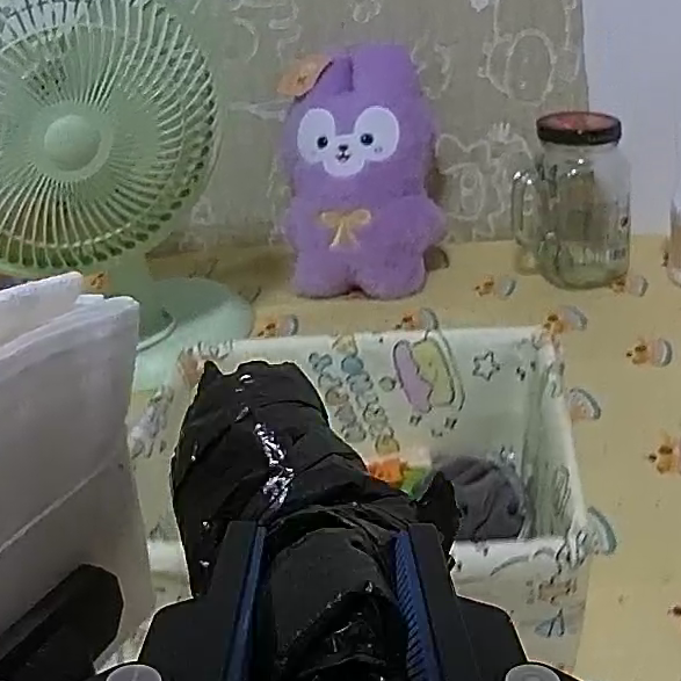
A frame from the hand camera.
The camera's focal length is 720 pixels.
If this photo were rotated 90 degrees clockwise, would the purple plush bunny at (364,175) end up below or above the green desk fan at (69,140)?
below
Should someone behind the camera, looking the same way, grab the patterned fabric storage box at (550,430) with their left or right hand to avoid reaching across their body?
right
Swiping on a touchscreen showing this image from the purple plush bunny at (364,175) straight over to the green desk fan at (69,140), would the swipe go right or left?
left
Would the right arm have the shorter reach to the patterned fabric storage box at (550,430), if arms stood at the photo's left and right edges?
yes
